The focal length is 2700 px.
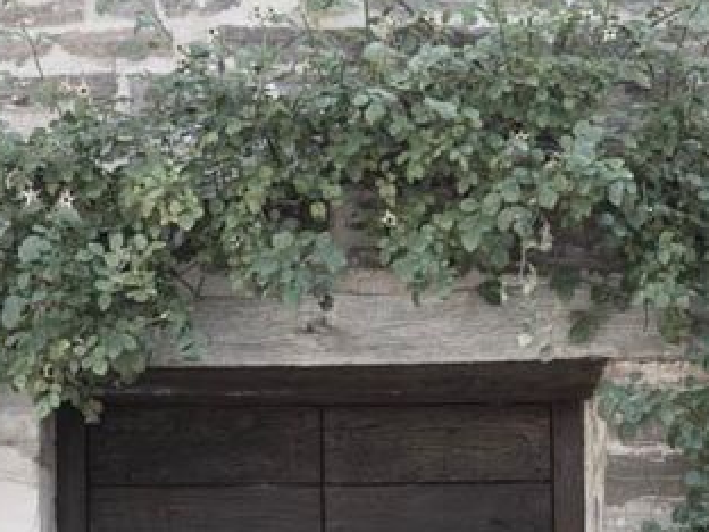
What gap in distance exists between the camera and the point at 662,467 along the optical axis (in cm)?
549

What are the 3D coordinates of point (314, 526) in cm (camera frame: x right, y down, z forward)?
(-8, 55, 572)

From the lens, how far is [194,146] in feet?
17.7

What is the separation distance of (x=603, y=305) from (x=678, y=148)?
0.35 m

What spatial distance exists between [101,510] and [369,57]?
3.83 ft

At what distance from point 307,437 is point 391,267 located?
21.6 inches

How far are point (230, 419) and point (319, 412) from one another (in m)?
0.19

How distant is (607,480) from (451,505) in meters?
0.40

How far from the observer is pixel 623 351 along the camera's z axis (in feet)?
18.1

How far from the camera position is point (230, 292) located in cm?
551

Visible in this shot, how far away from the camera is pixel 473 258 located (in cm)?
544

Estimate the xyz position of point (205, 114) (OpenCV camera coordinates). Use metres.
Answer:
(-0.30, -0.30, 5.40)

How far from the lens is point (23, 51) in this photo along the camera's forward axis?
5.62 m

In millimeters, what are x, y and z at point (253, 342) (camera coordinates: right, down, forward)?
(-206, 155, 5508)

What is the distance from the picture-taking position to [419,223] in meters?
5.38

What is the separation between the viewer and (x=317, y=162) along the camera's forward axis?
5391 mm

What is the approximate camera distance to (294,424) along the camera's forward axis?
228 inches

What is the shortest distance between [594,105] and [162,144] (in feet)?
2.85
